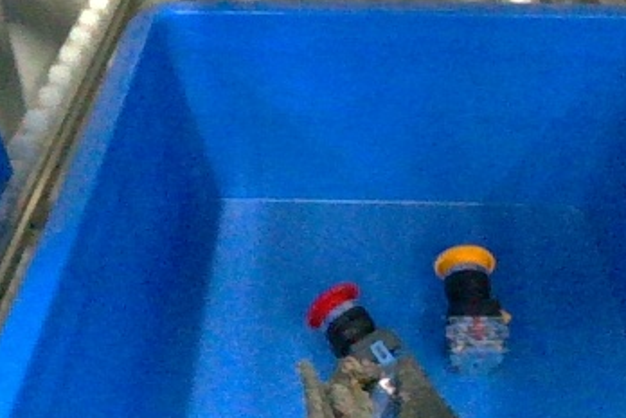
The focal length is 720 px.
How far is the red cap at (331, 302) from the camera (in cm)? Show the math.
Physical span ≈ 4.1 cm
Endpoints: (306, 322), (354, 284)
Span in pixels = √((354 - 306)² + (322 - 284)²) = 61 px
Depth = focal length × physical span / span in pixels = 720 × 4.1 / 61 = 48.4 cm
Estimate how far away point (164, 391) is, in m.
0.447
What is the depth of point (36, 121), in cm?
65.4
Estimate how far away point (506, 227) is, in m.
0.555
